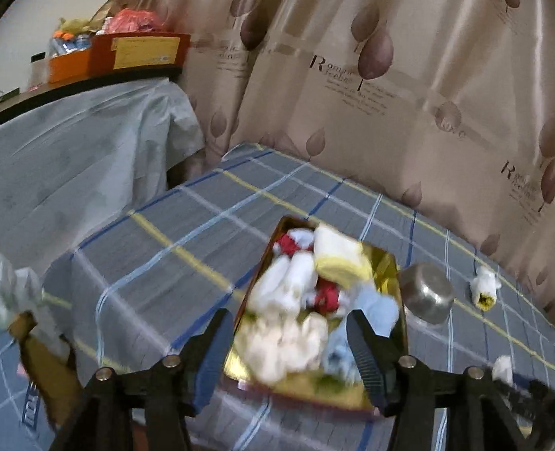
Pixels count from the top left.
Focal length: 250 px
the spot at (x=97, y=357) camera range - 17.4 cm
depth at the spot at (x=144, y=252) - 28.5 cm
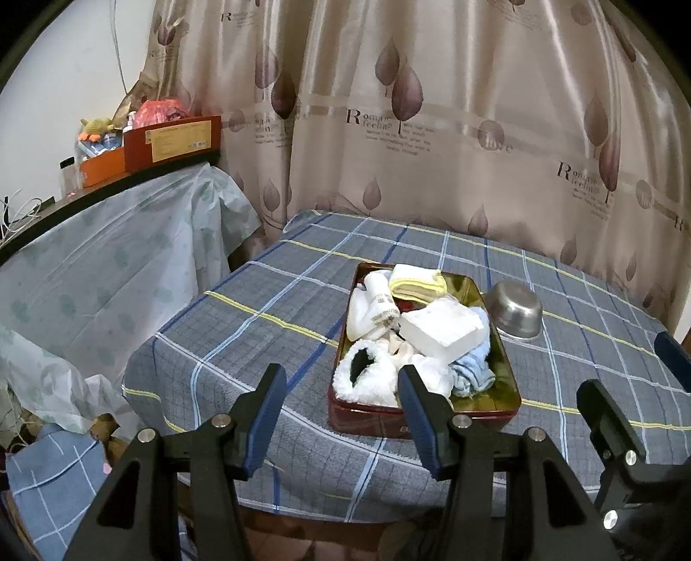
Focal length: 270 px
the spot at (x=298, y=226) camera range - 63.4 cm
depth at the spot at (x=274, y=181) - 63.7 cm
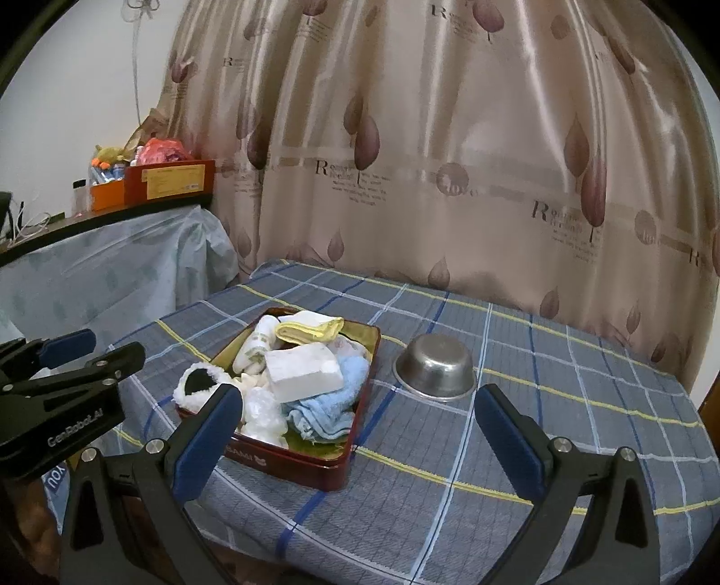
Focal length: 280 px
the spot at (x=155, y=369) camera range - 30.4 cm
depth at the spot at (x=142, y=434) - 22.9 cm
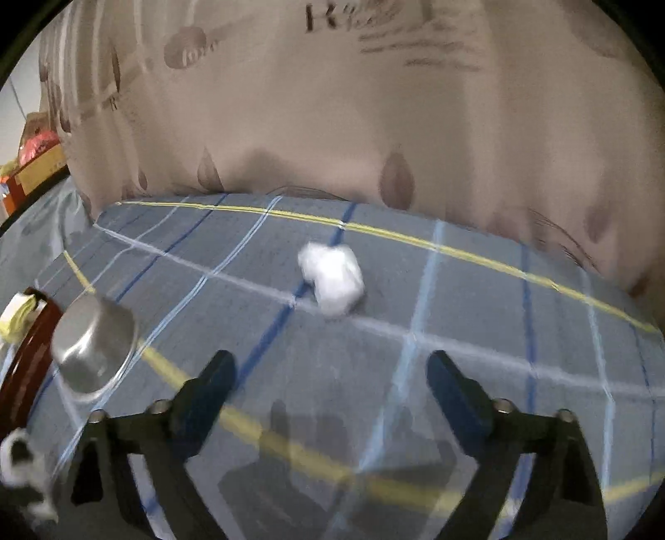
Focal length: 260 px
the spot at (x=261, y=233) camera range - 28.9 cm
depth at the spot at (x=442, y=77) - 15.8 cm
